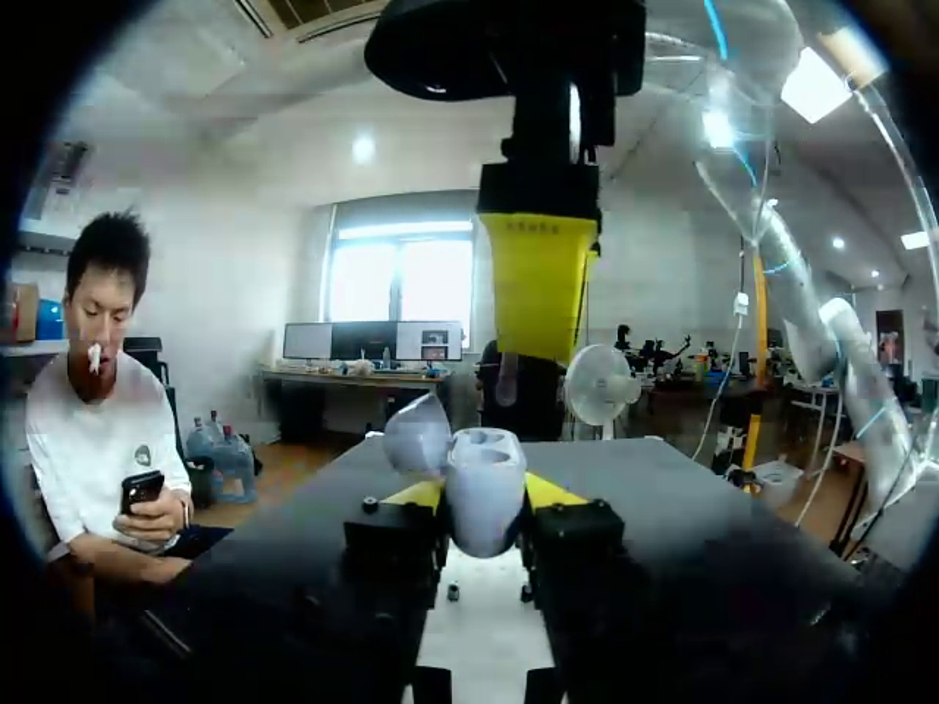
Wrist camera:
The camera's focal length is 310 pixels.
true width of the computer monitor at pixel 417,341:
12.4 inches
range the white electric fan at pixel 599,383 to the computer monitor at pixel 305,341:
98.6 inches
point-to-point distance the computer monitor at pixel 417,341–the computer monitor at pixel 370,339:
16.4 inches
